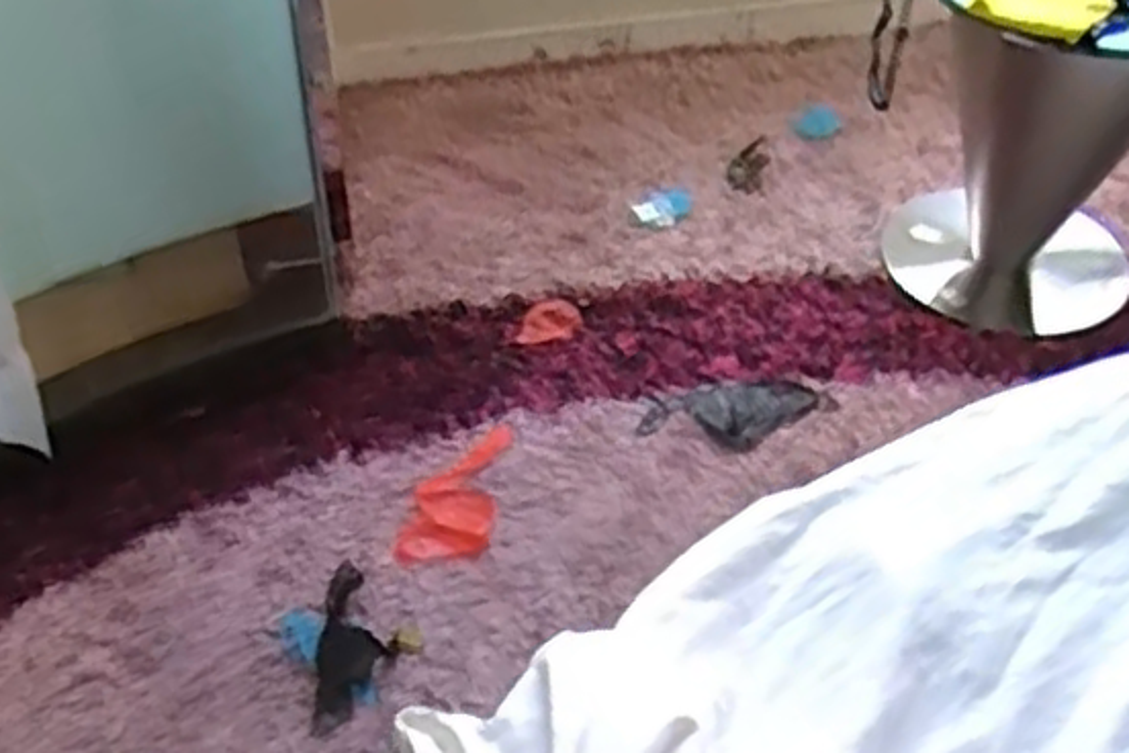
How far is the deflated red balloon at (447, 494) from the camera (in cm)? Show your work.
Endpoints: (507, 424), (397, 560)
Actual size: about 24.6 cm
Size in pixels = sqrt((507 - 397)^2 + (560 - 424)^2) = 175 px
Focal length: about 1220 px
Distance = focal length * actual size / size in pixels = 1220 * 24.6 / 175 = 171.5 cm
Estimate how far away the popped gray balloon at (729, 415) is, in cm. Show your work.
Endpoints: (640, 418), (818, 407)
Actual size: about 26.2 cm
Size in pixels = sqrt((818 - 640)^2 + (418 - 407)^2) = 178 px
Distance = focal length * actual size / size in pixels = 1220 * 26.2 / 178 = 179.6 cm
